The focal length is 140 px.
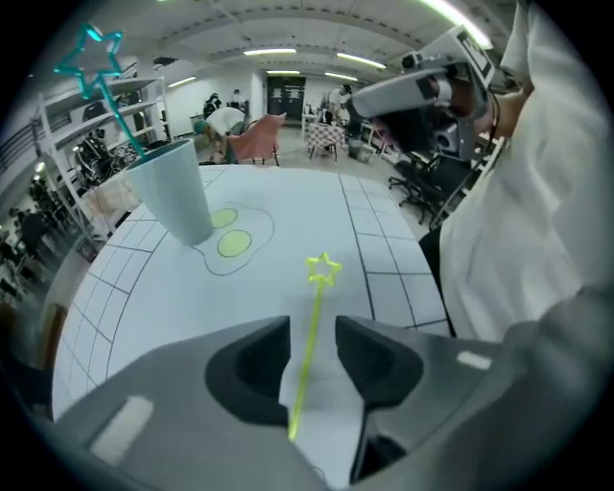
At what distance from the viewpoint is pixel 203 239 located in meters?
0.17

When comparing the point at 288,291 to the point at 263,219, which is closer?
the point at 288,291

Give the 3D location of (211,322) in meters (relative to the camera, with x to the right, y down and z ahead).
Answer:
(-0.098, 0.076, 0.116)

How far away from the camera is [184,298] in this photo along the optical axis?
0.12m

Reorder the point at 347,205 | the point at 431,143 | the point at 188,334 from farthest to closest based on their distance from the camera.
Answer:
the point at 347,205 → the point at 431,143 → the point at 188,334

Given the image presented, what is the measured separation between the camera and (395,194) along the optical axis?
226.6cm

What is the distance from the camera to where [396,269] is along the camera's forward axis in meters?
0.18

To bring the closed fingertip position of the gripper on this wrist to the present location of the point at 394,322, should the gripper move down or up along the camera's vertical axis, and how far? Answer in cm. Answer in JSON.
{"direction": "down", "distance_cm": 3.1}

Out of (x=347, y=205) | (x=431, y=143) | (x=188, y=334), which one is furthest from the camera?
(x=347, y=205)

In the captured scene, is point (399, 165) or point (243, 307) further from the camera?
point (399, 165)

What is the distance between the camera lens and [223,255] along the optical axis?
16.6 cm

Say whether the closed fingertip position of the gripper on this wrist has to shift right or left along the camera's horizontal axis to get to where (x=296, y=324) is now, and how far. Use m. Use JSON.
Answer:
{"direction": "left", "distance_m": 0.022}

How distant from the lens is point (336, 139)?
7.808 ft

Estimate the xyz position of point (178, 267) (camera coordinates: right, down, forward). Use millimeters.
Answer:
(-170, 28, 147)

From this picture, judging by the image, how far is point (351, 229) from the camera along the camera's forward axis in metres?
0.22

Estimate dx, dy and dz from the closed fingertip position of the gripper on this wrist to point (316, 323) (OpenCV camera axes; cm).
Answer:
(-0.3, 2.3, 2.0)

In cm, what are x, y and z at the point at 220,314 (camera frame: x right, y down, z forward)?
(-9.1, 6.9, 12.3)

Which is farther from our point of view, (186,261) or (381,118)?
(186,261)

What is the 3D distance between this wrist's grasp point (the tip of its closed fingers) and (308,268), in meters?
0.07

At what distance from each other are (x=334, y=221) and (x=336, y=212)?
0.03 meters

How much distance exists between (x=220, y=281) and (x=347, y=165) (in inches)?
131.73

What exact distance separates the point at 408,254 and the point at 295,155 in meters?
3.34

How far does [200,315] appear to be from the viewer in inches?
4.64

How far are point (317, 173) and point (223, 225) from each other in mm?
259

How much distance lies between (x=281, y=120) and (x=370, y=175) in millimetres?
1983

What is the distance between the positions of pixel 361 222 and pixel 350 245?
6.2 centimetres

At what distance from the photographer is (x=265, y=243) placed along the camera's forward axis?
0.610ft
